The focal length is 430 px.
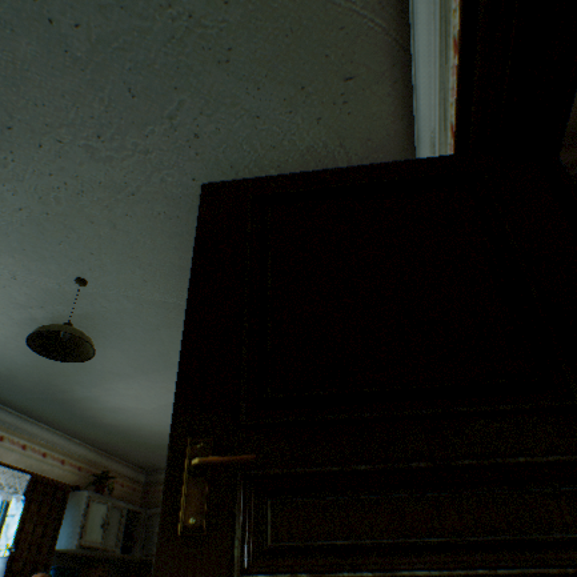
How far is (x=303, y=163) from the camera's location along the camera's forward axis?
2.84m

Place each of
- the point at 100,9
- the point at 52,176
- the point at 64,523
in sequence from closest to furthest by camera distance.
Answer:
the point at 100,9 < the point at 52,176 < the point at 64,523

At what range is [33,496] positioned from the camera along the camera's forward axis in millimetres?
5713

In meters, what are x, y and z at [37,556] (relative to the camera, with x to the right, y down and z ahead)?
(-3.54, 3.80, 5.53)

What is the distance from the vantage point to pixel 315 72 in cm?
241

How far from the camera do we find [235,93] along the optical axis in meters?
2.48

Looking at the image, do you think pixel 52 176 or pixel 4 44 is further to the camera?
pixel 52 176

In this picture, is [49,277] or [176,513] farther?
[49,277]

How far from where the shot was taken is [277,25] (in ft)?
7.35

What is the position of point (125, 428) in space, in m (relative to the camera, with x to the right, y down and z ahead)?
(-2.55, 2.22, 6.40)

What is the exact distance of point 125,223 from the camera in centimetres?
318

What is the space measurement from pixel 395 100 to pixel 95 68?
5.33ft

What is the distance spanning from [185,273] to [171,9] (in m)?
1.91

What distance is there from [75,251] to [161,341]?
4.65 ft

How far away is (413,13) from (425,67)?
24 cm

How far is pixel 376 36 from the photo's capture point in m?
2.29

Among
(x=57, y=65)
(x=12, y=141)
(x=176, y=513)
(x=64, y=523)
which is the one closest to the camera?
(x=176, y=513)

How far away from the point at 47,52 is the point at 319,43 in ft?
4.53

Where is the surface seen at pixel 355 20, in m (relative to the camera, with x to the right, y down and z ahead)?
(0.32, -1.27, 2.24)

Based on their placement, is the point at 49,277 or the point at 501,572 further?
the point at 49,277

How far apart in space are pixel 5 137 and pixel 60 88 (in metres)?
0.53

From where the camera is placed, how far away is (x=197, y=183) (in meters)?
2.93

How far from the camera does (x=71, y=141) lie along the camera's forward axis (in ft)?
8.75
